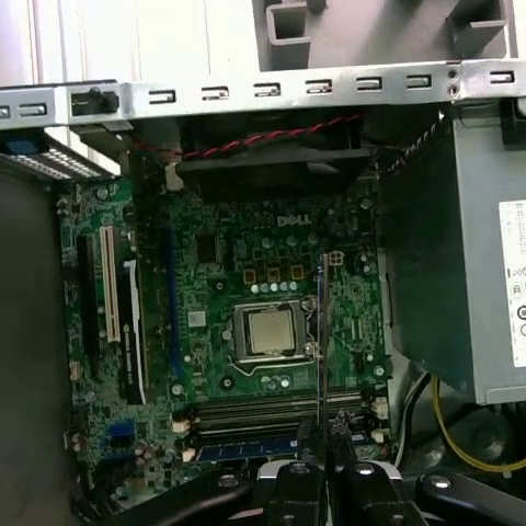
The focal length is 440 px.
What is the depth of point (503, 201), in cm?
20.3
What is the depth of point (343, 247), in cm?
34.3
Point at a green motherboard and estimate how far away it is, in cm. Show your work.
Pixel: (192, 295)
Endpoints: (68, 338), (383, 323)
Apparent size = sqrt((383 - 68)^2 + (338 - 323)^2) = 315 px
Actual size: about 24.4 cm
Depth = focal length * actual size / apparent size = 440 * 24.4 / 315 = 34.1 cm
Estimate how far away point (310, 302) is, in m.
0.34
